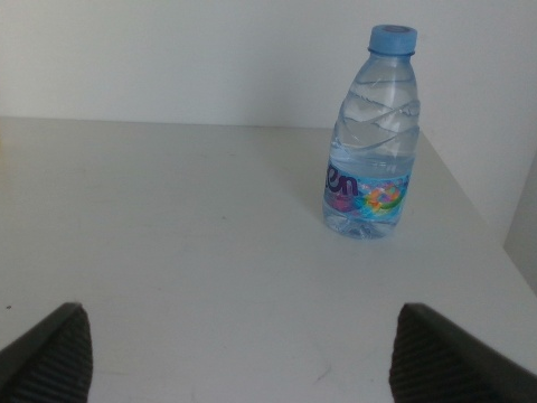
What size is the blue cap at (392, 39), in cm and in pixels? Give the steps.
True size: about 3.0 cm
Endpoints: (371, 37), (415, 43)
Size in the image = sqrt((415 - 371)^2 + (43 - 37)^2) = 44 px
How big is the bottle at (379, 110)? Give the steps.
True size: about 16.7 cm
Endpoints: (357, 237), (394, 26)
Size in the image = sqrt((394 - 357)^2 + (237 - 26)^2) = 214 px
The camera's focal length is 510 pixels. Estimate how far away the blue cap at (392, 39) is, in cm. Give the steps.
Distance = focal length * true size / size in the image = 510 * 3.0 / 44 = 34.8 cm
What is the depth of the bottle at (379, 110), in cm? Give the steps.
Distance = focal length * true size / size in the image = 510 * 16.7 / 214 = 39.8 cm
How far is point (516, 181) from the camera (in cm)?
63.7
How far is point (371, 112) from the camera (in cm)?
37.6
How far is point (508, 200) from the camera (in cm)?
65.1
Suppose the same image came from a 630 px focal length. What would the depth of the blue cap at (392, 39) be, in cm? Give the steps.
Distance = focal length * true size / size in the image = 630 * 3.0 / 44 = 43.0 cm
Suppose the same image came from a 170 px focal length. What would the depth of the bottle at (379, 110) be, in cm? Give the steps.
Distance = focal length * true size / size in the image = 170 * 16.7 / 214 = 13.3 cm
